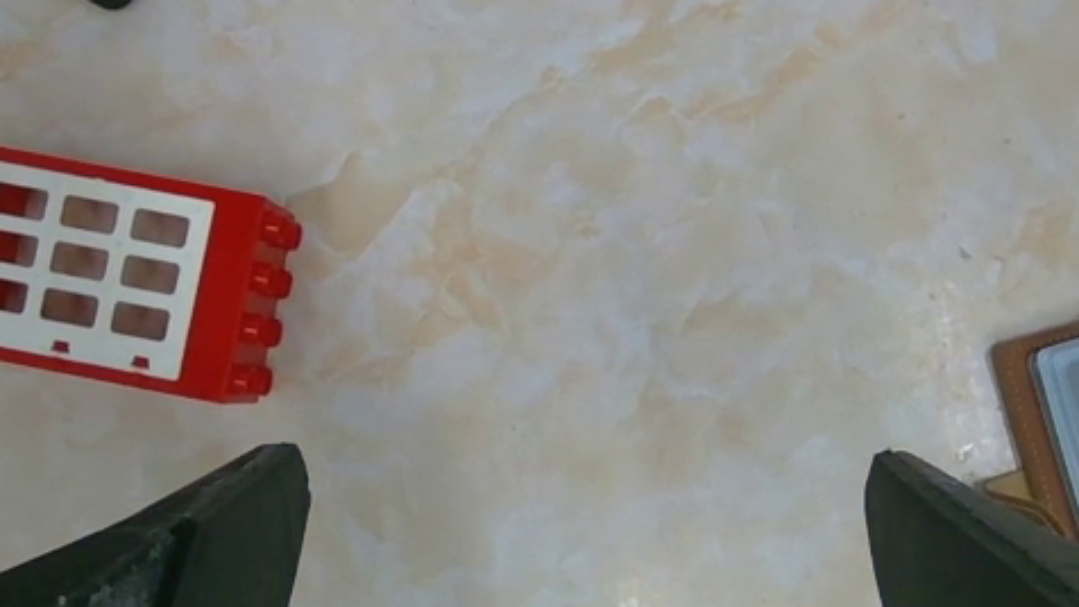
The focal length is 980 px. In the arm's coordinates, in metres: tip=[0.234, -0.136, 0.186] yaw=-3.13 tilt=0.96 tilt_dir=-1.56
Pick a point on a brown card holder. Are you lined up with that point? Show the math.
Brown card holder: at (1032, 488)
Going straight down, the gripper lands at: (577, 459)
Gap right in the image ≈ 0.147 m
Gap up in the image ≈ -0.009 m
Image right, in the arm's axes = (cos(yaw), sin(yaw)) = (cos(-3.13), sin(-3.13)) = (-1.000, -0.012)
Image up, in the arm's axes = (-sin(yaw), cos(yaw)) = (0.012, -1.000)
Move = gap right × image right + gap up × image up = 0.147 × (-1.000, -0.012) + (-0.009) × (0.012, -1.000) = (-0.147, 0.007) m
Goal = tip + move = (0.234, -0.136) + (-0.147, 0.007) = (0.087, -0.129) m
Distance to move = √((-0.147)² + 0.007²) = 0.147 m
Lined up (within 0.02 m)? 0.147 ≥ 0.02, so no
